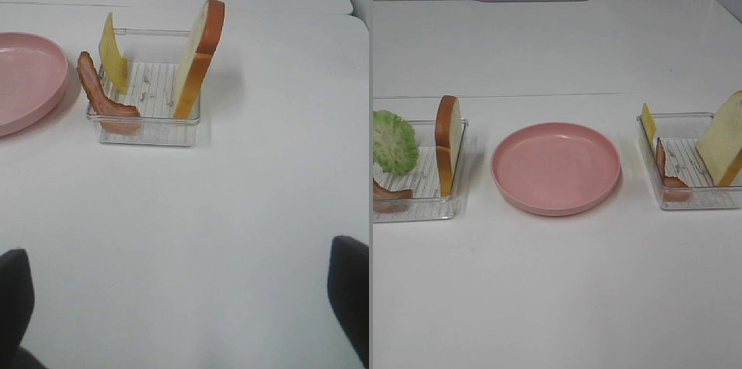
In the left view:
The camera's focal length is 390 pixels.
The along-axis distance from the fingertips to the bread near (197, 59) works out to 34.2 cm.
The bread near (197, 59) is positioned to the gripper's right.
